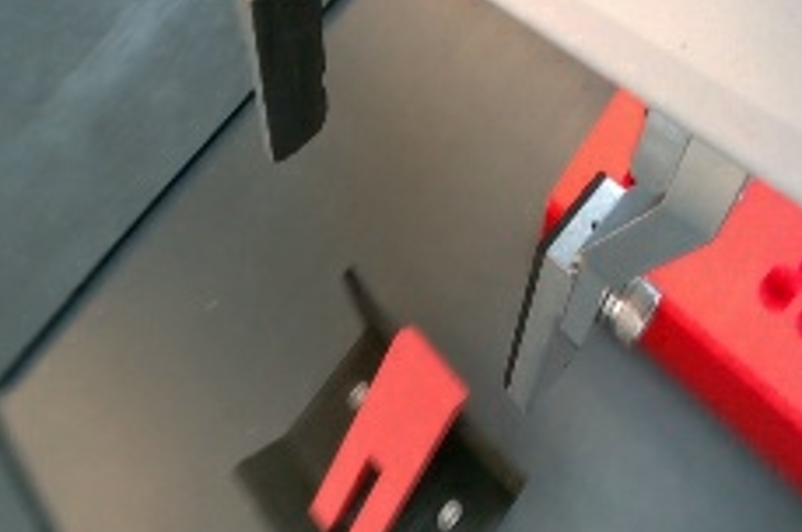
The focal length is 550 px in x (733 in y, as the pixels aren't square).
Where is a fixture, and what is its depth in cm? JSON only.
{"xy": [386, 519], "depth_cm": 28.6}
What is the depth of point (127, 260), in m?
0.40
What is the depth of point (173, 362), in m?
0.37
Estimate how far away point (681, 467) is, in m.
0.31
